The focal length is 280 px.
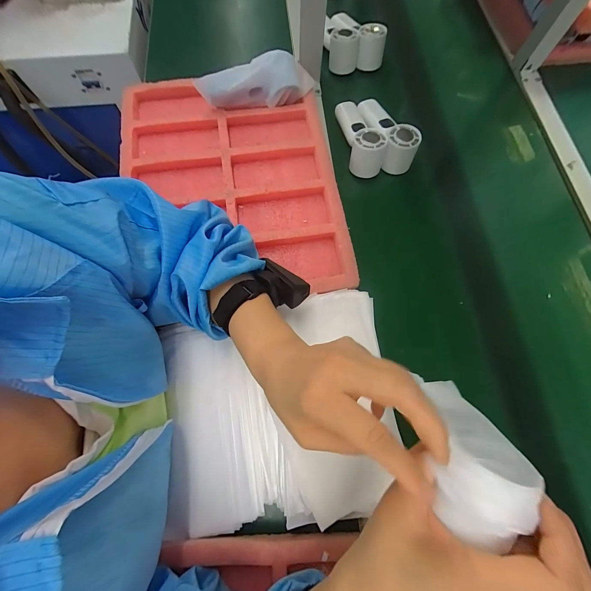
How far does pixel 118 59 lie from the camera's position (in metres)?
0.53

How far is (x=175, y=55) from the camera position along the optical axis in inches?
29.23

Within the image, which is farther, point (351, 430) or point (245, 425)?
point (245, 425)

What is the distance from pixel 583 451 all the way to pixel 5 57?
112.5 centimetres

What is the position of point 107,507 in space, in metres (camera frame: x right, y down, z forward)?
(-0.140, 0.158, 0.209)

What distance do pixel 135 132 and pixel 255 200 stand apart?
0.777 feet

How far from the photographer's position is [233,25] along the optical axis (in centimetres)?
60.8

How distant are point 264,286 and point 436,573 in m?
0.25

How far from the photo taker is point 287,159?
1.536ft

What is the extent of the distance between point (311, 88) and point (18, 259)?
52.1 centimetres

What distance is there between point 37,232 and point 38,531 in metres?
0.17

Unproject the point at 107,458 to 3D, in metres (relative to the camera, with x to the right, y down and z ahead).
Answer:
(-0.151, 0.131, 0.226)

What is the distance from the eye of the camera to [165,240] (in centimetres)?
27.9

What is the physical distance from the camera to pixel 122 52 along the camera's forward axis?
0.53 meters

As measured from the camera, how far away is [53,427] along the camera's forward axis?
206 mm

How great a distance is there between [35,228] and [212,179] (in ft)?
1.01

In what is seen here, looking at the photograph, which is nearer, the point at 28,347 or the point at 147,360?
the point at 28,347

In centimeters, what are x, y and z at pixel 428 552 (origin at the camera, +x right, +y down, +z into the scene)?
(7.9, 15.2, 16.6)

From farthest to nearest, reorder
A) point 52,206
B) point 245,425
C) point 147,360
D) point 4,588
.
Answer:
point 245,425
point 147,360
point 52,206
point 4,588

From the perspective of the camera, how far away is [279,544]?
0.30 m

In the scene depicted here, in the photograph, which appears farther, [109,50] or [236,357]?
[109,50]

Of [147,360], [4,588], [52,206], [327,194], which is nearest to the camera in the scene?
[4,588]

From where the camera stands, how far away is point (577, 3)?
468 millimetres
